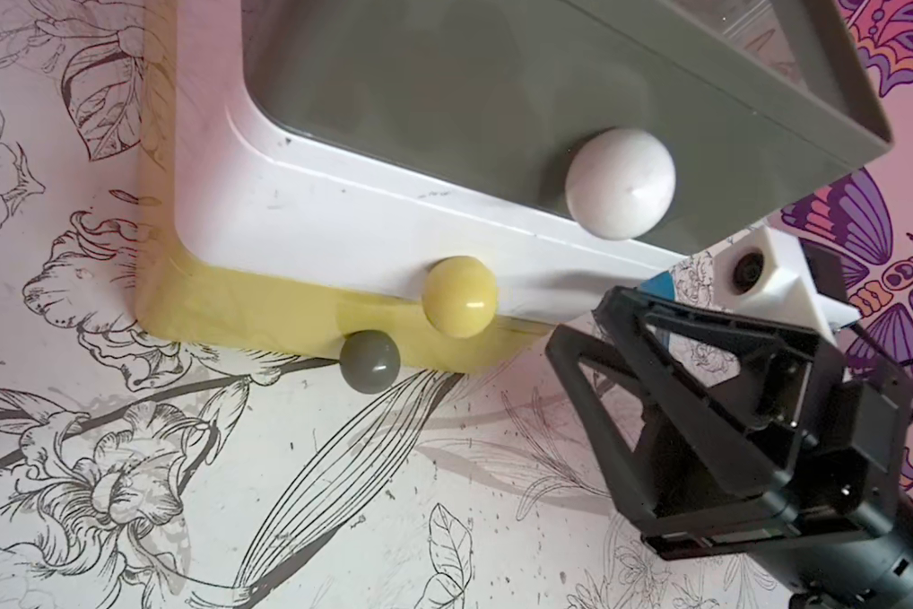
How far into the scene is the white knob, counting from the camera, in cm? Reply in plain English. 17.2 cm, roughly.
For my lab report, what is the width of the white knob, in cm? Reply in plain English. I'd put it at 3.1 cm.
